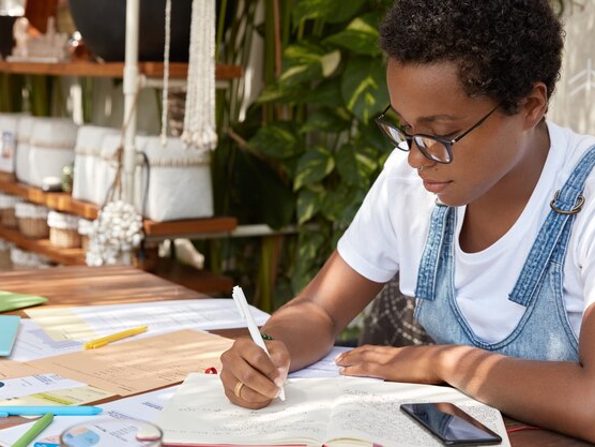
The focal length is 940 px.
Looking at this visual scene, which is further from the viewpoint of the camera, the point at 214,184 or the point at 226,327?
the point at 214,184

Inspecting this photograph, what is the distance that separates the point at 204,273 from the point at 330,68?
752 millimetres

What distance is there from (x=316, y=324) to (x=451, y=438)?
495 millimetres

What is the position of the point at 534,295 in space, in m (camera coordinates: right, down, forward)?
(0.35, 0.10, 1.37)

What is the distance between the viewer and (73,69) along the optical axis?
296 cm

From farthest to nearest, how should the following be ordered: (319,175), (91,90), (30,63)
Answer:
(91,90)
(30,63)
(319,175)

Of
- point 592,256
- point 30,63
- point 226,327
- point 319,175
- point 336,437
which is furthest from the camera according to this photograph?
point 30,63

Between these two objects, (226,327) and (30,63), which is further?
(30,63)

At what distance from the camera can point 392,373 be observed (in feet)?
4.21

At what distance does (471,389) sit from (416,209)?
43cm

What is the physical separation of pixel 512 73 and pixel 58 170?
2.16 metres

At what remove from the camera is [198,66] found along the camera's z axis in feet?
8.33

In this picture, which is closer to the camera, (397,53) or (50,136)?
(397,53)

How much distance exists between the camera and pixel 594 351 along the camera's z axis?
118 centimetres

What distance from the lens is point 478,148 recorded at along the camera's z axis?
4.26 feet

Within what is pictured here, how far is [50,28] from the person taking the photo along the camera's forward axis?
3.40 metres

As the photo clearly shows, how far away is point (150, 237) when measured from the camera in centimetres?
268

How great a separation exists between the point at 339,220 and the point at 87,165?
0.78 meters

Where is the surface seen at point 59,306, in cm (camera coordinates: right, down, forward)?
(-41, 14, 163)

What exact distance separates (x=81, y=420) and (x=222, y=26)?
7.06 feet

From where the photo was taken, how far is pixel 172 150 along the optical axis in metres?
2.64

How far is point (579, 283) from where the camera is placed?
1335mm

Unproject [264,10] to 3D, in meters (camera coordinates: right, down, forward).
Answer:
(-0.11, -0.72, 3.18)
